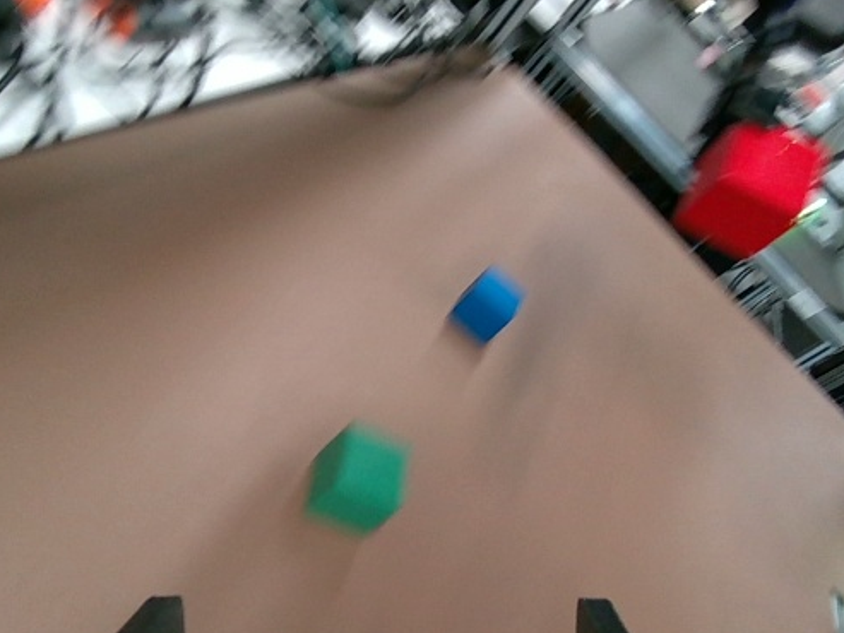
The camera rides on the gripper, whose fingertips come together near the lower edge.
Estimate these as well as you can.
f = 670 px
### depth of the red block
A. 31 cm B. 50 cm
A. 31 cm

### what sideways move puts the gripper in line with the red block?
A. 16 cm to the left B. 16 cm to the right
B. 16 cm to the right

